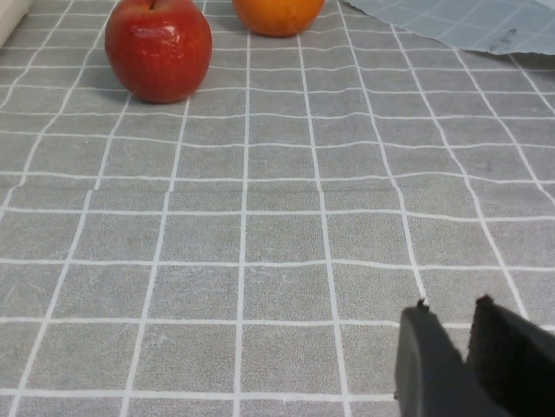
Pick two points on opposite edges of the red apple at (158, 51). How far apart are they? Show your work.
Actual size ≈ 7.8 cm
Edges: (106, 51), (211, 51)
Size in the image = 211 - 106 = 105 px
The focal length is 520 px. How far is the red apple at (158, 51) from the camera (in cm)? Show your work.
Depth = focal length · actual size / size in the image = 520 · 7.8 / 105 = 38.6 cm
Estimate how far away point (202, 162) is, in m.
0.365
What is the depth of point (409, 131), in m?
0.392
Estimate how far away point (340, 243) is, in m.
0.305
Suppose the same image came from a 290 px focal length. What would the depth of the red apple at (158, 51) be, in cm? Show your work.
Depth = focal length · actual size / size in the image = 290 · 7.8 / 105 = 21.5 cm
